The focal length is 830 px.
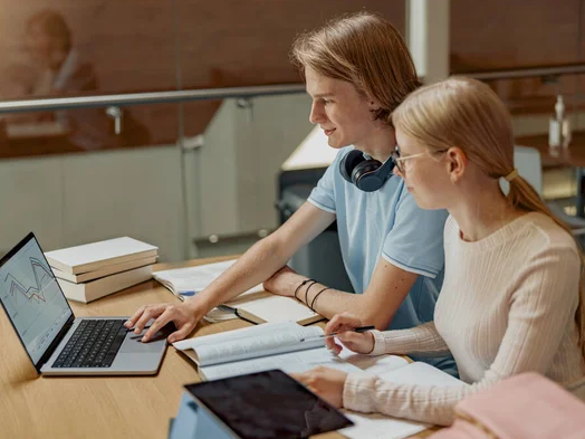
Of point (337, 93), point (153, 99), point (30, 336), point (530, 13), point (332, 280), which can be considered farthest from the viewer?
point (530, 13)

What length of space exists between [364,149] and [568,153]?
86.9 inches

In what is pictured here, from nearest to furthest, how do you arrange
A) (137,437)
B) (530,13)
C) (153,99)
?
1. (137,437)
2. (153,99)
3. (530,13)

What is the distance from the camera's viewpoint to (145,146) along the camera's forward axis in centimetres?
368

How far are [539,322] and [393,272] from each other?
0.49 metres

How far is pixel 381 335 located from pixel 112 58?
2.39 meters

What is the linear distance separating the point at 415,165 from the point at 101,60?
246cm

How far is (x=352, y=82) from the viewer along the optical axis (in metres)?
1.80

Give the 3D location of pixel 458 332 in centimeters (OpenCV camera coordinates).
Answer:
(29, 20, 146)

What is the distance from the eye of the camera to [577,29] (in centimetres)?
441

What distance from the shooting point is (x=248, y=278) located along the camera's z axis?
1.95 m

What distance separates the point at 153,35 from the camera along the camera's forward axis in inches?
142

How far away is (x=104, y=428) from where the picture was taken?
1.32m

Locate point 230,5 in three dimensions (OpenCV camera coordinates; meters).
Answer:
(-0.28, -0.96, 3.72)

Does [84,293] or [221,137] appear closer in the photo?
[84,293]

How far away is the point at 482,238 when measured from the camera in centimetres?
142

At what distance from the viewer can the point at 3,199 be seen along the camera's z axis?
11.1ft

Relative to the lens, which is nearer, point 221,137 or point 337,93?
point 337,93

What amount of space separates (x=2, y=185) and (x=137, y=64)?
774 mm

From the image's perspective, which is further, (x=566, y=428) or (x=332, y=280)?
(x=332, y=280)

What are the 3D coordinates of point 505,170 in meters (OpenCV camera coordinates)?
(0.35, -0.08, 1.36)

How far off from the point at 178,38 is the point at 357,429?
2712 millimetres

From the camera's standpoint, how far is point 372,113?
183 centimetres
